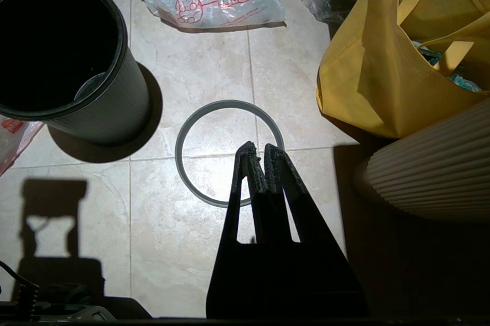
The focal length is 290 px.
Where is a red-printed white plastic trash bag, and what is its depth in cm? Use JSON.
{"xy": [191, 14], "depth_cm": 69.2}
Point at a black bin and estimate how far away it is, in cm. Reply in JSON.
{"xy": [48, 66], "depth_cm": 60.6}
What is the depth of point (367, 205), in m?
0.675
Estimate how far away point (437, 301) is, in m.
0.639
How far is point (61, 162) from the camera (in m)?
0.682
